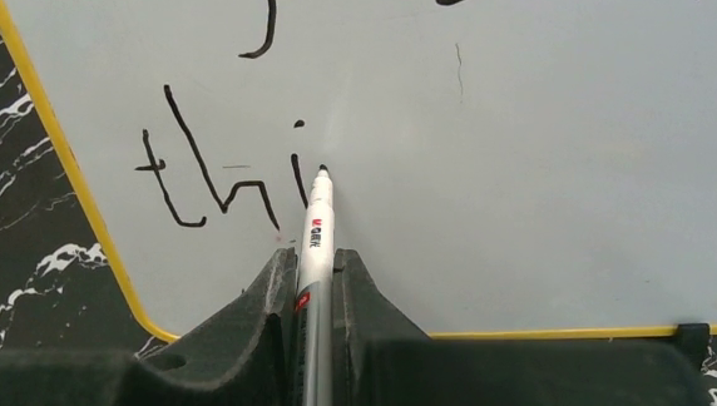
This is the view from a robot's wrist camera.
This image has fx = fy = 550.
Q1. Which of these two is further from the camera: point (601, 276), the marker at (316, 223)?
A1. Farther: point (601, 276)

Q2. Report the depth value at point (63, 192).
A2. It's 364mm away.

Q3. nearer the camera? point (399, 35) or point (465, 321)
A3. point (399, 35)

